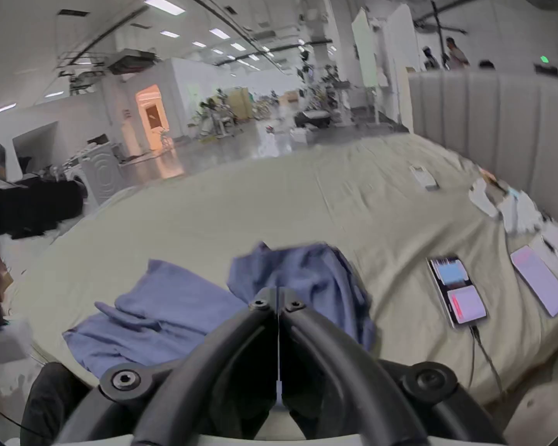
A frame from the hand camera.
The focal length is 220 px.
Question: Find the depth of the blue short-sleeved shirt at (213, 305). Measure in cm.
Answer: 38.1 cm

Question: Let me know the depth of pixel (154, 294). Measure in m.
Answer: 0.418 m

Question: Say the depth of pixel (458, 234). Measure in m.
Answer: 0.377 m

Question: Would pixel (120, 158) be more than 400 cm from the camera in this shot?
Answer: Yes

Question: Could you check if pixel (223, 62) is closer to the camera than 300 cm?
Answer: No

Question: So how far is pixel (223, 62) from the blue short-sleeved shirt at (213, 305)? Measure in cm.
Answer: 832.3 cm

